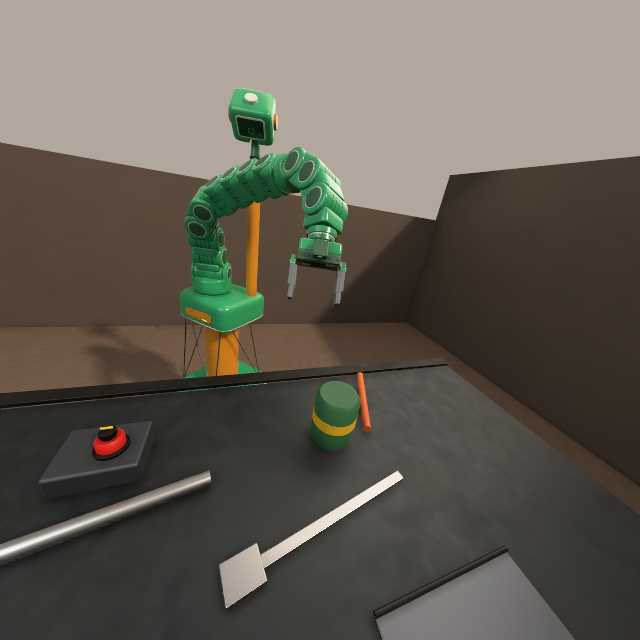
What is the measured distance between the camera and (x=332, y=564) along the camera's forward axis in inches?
14.30

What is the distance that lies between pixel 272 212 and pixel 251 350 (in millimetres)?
1353

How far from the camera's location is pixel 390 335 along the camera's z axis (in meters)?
3.053

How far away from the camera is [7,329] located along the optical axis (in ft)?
6.716

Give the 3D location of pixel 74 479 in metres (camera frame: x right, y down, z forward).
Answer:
(-0.390, 0.254, 0.382)

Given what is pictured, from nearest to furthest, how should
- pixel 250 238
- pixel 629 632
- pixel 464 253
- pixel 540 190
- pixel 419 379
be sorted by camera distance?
pixel 629 632, pixel 419 379, pixel 250 238, pixel 540 190, pixel 464 253

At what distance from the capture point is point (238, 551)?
1.185 ft

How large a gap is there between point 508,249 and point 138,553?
294.5 centimetres

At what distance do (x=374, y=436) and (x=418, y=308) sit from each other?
9.943 feet

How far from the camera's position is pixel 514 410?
204.7 cm

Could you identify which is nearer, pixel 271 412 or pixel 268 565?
pixel 268 565

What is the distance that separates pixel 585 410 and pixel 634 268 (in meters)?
1.021

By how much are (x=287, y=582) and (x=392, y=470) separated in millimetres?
272

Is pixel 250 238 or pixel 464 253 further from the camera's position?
pixel 464 253

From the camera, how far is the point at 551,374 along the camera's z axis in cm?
194.9

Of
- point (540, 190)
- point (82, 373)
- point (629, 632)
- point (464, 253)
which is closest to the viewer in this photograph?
point (629, 632)

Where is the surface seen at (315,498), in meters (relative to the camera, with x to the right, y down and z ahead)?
(-0.008, 0.329, 0.443)

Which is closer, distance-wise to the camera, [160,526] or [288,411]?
[160,526]

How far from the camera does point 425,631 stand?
312mm

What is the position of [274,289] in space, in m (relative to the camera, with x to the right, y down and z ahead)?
(-0.508, -0.341, 2.686)

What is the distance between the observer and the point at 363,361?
2.404 m

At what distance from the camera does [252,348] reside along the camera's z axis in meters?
2.327

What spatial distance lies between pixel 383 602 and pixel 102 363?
2312 mm
